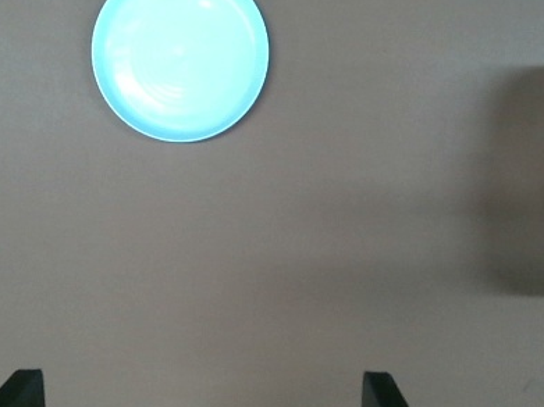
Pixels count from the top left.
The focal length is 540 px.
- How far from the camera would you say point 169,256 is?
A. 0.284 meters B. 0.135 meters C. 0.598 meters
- C
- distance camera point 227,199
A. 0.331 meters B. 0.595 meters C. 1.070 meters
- B
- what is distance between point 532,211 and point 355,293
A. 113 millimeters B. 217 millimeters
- B
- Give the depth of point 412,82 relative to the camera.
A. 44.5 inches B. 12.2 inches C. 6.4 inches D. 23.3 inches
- D
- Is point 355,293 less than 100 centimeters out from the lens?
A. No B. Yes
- B
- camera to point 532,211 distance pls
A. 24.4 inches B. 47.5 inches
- A
